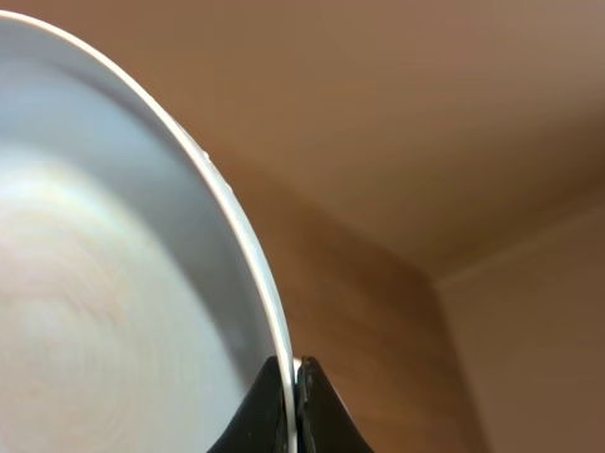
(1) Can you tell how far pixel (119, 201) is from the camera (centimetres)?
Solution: 12.0 cm.
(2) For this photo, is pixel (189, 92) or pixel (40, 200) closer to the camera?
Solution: Pixel (40, 200).
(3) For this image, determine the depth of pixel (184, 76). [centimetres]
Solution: 48.5 cm.
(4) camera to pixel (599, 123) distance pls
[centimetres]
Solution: 63.1 cm.
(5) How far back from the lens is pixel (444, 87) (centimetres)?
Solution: 54.5 cm.
